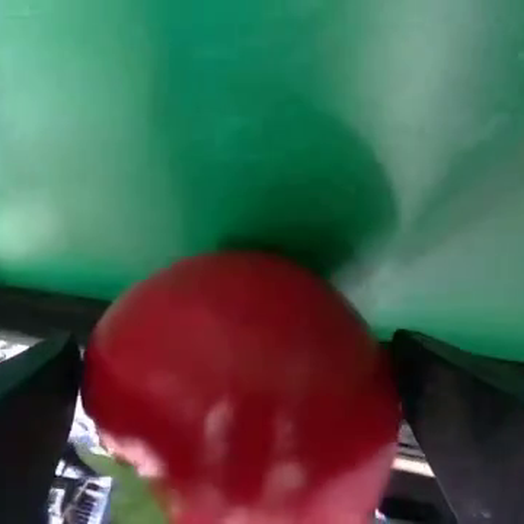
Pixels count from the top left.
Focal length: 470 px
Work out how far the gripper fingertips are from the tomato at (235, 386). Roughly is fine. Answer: Approximately 3 centimetres.
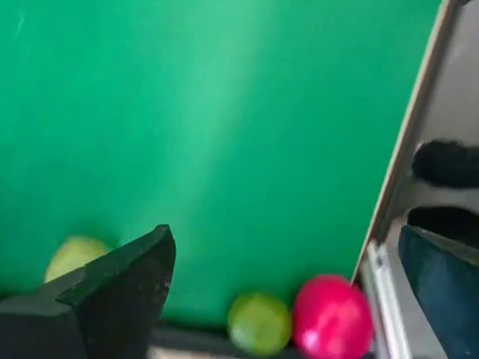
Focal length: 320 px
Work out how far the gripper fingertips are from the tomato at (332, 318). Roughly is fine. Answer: Approximately 18 centimetres.
